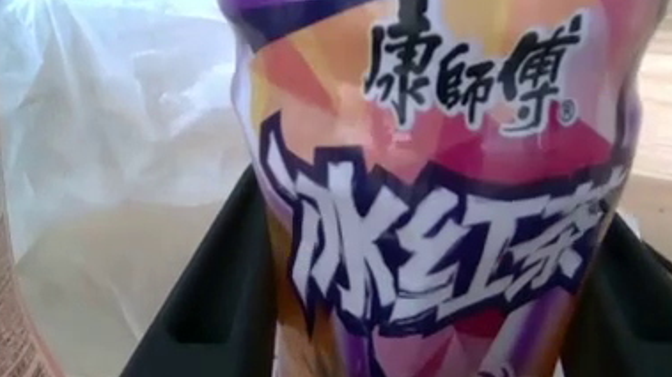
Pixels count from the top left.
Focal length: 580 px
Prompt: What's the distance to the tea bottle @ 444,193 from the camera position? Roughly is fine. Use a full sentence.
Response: In this image, the depth of the tea bottle @ 444,193 is roughly 7 centimetres.

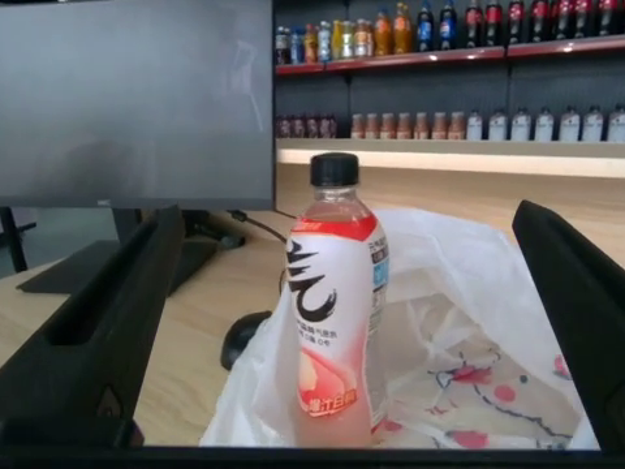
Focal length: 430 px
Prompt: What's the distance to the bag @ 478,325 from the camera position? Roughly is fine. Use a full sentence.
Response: In this image, the depth of the bag @ 478,325 is roughly 39 centimetres.

